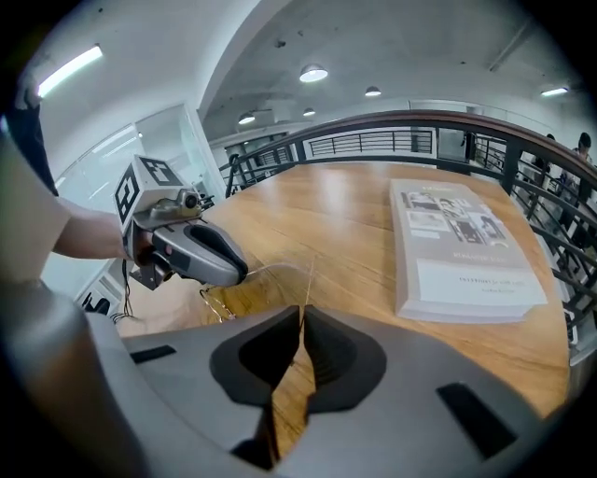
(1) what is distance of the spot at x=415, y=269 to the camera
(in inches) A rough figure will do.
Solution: 4 inches
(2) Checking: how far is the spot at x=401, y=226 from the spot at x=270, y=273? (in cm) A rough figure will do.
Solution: 17 centimetres
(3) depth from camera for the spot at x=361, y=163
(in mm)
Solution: 552 millimetres
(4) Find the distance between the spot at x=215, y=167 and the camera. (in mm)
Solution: 2132 millimetres
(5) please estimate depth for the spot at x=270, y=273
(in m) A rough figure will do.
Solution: 0.19 metres
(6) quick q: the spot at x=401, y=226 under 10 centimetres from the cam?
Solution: no
